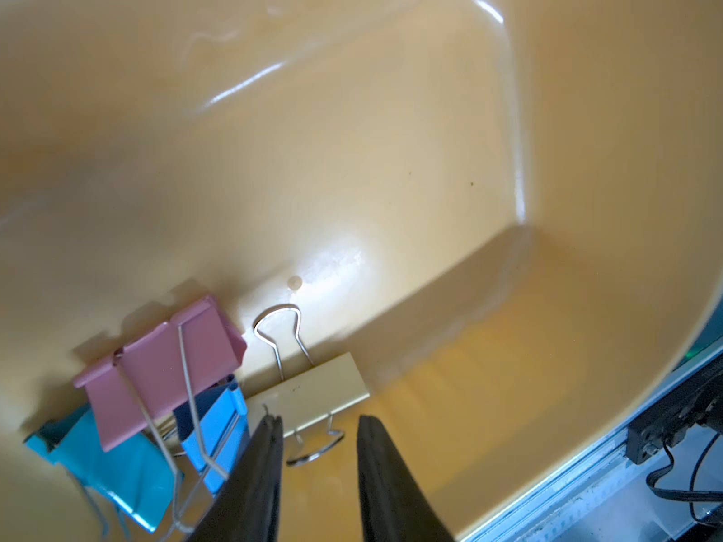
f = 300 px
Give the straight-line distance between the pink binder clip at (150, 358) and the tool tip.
About 6.2 centimetres.
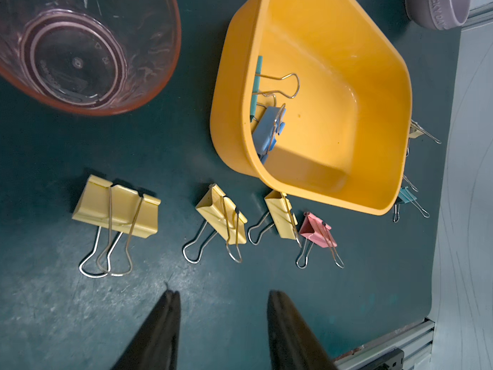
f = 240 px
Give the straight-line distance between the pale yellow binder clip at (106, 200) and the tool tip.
About 10.1 centimetres.
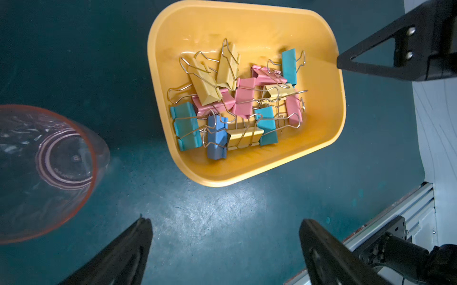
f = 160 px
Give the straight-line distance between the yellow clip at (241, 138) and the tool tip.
About 12.7 centimetres.
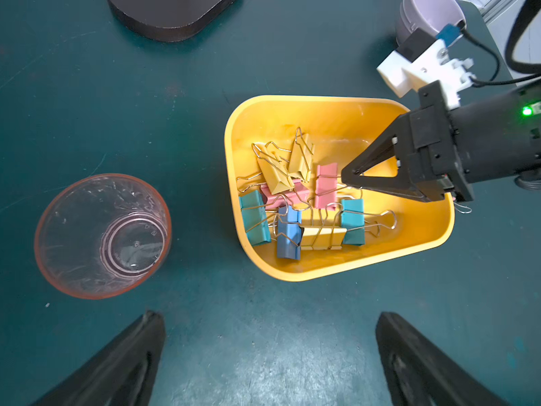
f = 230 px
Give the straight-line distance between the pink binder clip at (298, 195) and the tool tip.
About 16.5 centimetres.
